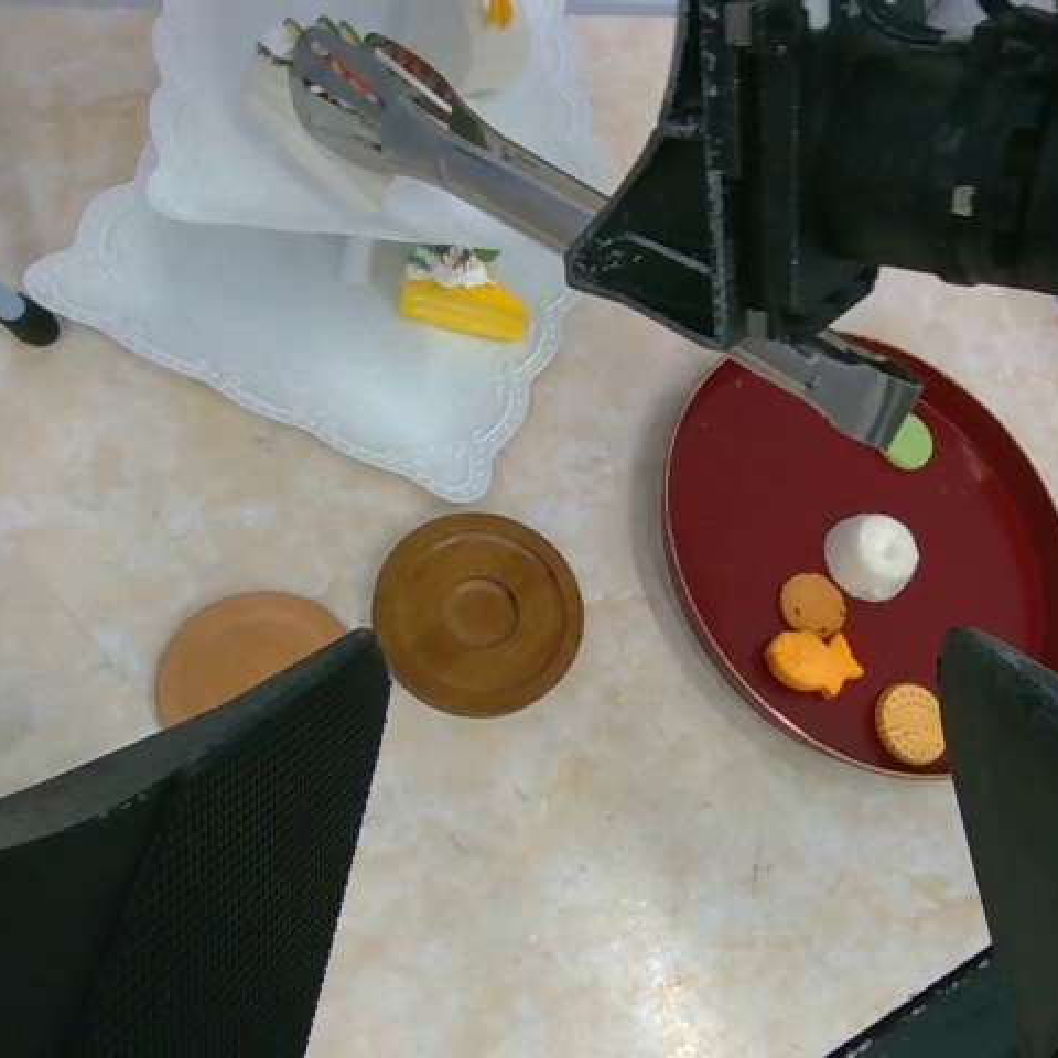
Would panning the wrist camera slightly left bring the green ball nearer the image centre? No
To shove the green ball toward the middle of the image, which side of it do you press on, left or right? Right
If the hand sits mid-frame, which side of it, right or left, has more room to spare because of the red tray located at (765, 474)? Left
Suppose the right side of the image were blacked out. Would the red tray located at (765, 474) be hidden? Yes
